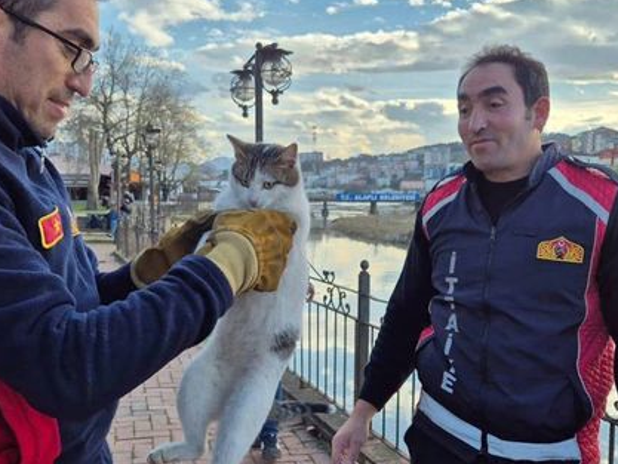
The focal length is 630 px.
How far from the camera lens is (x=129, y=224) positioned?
20501 millimetres

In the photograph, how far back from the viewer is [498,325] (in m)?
1.98

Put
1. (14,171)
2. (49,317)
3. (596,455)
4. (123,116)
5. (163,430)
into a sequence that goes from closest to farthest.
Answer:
1. (49,317)
2. (14,171)
3. (596,455)
4. (163,430)
5. (123,116)

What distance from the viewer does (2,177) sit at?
117 centimetres

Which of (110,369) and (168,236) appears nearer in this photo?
(110,369)

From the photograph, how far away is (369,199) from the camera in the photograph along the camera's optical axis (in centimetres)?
1082

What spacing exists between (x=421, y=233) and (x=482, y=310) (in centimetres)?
47

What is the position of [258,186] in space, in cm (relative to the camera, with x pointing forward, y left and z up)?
(257, 21, 19)

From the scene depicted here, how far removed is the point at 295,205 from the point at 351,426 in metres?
0.91

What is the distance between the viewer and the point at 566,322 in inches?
74.2

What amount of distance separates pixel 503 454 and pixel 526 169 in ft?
3.05

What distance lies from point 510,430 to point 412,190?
6.10 m

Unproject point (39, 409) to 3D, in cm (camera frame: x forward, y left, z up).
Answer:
(108, 46, -31)

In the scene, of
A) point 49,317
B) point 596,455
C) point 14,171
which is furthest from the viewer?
point 596,455

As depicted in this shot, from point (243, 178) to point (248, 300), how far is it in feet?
1.96

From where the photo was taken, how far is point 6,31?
1227 millimetres

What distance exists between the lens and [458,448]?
2.04 meters

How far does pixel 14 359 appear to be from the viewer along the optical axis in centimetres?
101

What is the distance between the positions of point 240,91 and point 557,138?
4512mm

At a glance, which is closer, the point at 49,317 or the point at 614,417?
the point at 49,317

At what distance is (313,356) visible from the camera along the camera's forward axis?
8076 millimetres

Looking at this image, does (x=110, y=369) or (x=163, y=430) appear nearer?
(x=110, y=369)

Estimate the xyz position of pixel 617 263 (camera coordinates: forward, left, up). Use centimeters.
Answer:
(186, -90, -9)
